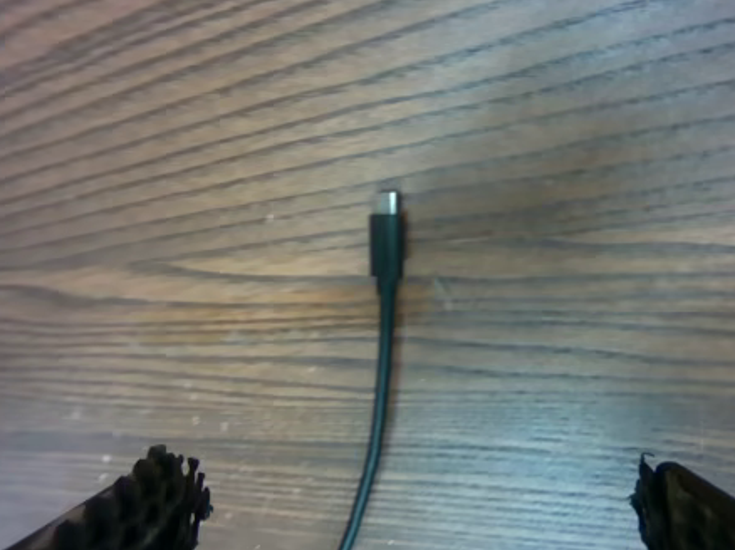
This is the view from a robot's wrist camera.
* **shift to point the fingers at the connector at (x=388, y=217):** left 1 cm, up 2 cm
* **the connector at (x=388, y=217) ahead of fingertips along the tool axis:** 9 cm
